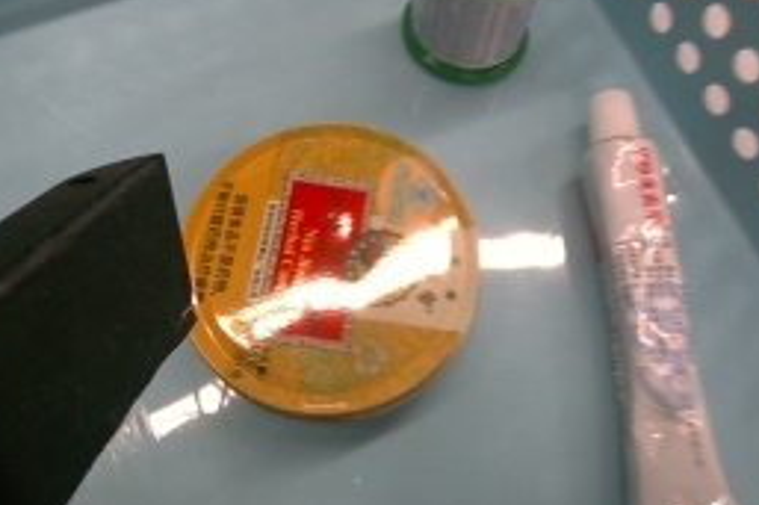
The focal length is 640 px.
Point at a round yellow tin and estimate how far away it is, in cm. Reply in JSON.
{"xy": [329, 228], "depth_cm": 14.9}
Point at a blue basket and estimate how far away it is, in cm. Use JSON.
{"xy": [87, 25], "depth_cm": 19.1}
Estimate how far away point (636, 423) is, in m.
0.148
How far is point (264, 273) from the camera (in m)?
0.144
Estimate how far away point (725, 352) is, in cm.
17.4
